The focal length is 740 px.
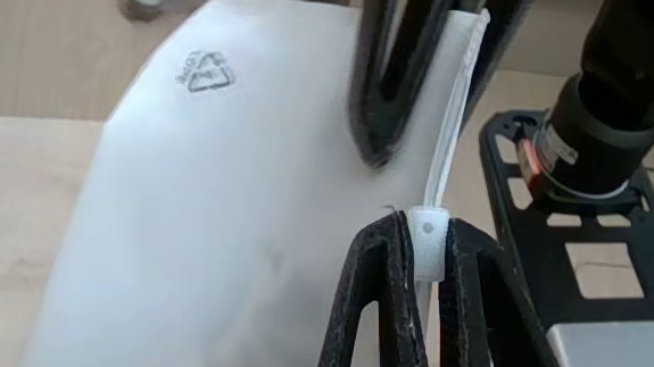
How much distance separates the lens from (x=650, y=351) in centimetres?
52.9

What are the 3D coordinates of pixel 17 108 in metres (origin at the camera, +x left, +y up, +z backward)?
(0.548, 0.131, -1.361)

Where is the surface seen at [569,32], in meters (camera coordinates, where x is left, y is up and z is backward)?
(-0.526, 0.324, -1.612)

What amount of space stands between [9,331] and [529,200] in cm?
45.1

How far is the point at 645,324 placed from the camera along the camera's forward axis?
21.49 inches

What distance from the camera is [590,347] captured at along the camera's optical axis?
20.62 inches

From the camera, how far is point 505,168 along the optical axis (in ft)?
2.09

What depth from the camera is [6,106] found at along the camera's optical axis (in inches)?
53.59

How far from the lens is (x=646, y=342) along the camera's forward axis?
53.4 cm

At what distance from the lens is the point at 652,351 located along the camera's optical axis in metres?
0.53

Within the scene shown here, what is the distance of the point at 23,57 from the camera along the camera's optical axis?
144.1cm

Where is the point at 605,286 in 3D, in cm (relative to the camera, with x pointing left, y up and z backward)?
(-22.4, -8.2, -57.5)

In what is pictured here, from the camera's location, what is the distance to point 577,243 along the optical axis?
0.60 m
